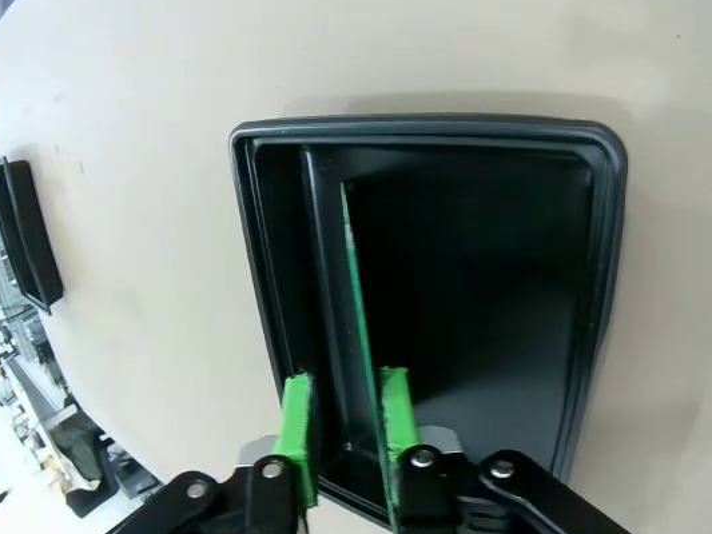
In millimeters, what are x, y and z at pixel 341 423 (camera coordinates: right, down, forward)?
(-8, 83, 245)

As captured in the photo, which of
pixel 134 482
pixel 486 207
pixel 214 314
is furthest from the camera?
pixel 134 482

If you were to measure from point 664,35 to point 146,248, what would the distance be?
0.320 meters

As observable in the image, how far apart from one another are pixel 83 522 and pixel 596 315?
3.462 meters

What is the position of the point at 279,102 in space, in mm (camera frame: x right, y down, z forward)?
(-33, -70, 197)

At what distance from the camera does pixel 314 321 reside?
8.65 inches

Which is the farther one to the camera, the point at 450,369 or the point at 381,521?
the point at 381,521

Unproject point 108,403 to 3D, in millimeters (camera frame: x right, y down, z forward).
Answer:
(-321, 174, 552)

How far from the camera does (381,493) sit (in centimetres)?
22.7

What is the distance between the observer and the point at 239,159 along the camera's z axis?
177mm

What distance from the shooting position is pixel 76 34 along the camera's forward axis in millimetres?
287

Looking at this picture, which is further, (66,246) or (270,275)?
(66,246)

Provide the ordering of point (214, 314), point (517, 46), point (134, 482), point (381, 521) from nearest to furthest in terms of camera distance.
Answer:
point (517, 46) → point (381, 521) → point (214, 314) → point (134, 482)

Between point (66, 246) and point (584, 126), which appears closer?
point (584, 126)

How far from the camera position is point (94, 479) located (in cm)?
233.0

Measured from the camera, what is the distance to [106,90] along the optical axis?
282mm

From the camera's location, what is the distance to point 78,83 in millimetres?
306

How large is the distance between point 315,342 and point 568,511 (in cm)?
15.5

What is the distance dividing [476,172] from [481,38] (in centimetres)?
4.5

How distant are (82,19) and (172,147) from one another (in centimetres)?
14.6

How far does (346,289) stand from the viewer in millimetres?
210

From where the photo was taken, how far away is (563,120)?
0.107 m

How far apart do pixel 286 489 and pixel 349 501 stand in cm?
15.8
